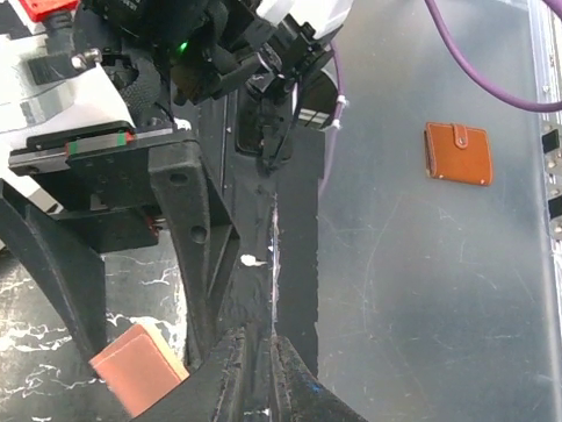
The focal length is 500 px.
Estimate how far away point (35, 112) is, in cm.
17.5
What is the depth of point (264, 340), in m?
0.561
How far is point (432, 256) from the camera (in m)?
0.661
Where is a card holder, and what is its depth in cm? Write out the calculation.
Position in the image: (459, 149)
Endpoints: (458, 124), (458, 181)
Span in the image = 181 − 124 = 57 px
Actual span ≈ 8.2 cm
Depth = focal length × actual span / span in the image = 500 × 8.2 / 57 = 71.9 cm
